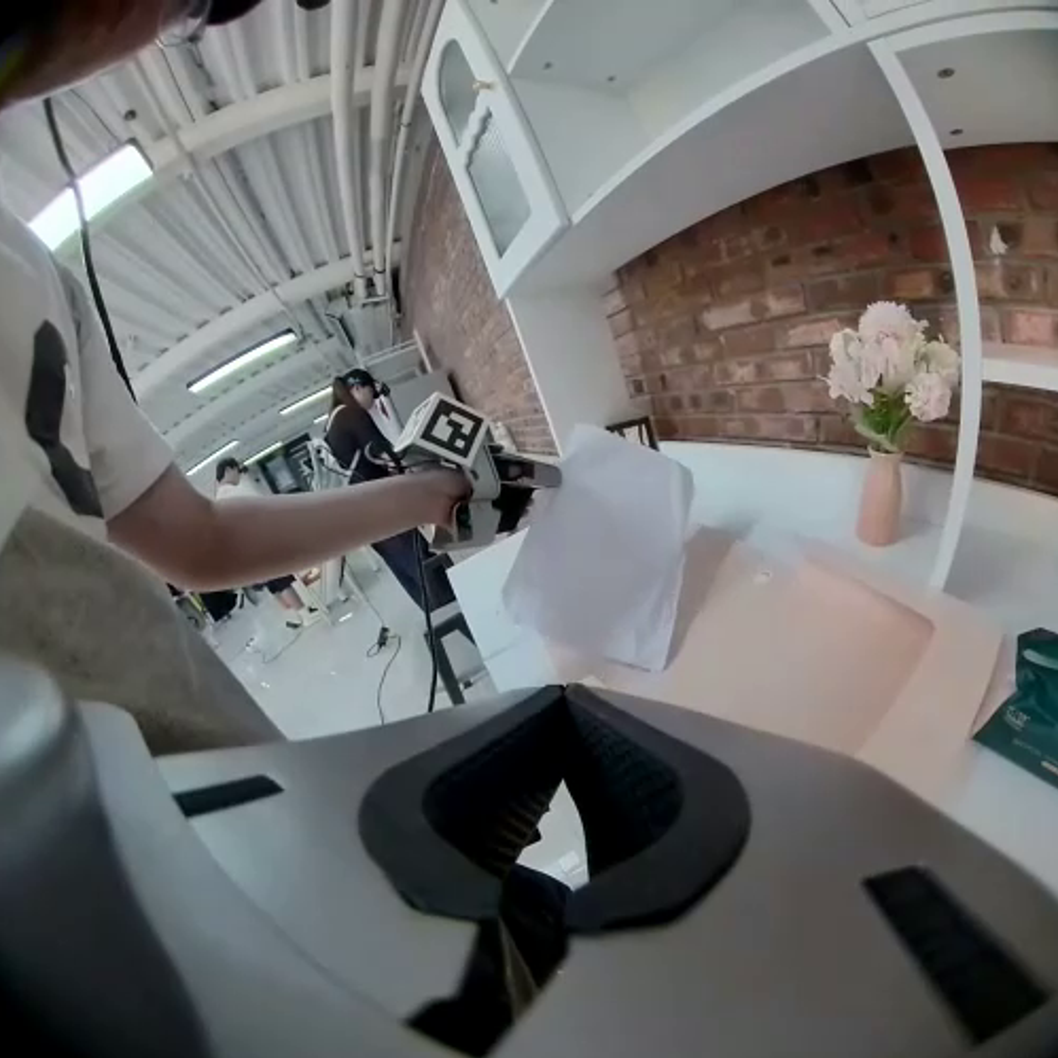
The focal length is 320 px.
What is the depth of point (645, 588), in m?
0.375
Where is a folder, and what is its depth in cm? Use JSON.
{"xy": [821, 649], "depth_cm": 25.7}
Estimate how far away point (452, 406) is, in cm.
30.8
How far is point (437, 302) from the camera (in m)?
1.877
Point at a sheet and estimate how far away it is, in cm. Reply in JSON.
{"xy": [598, 554], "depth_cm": 38.8}
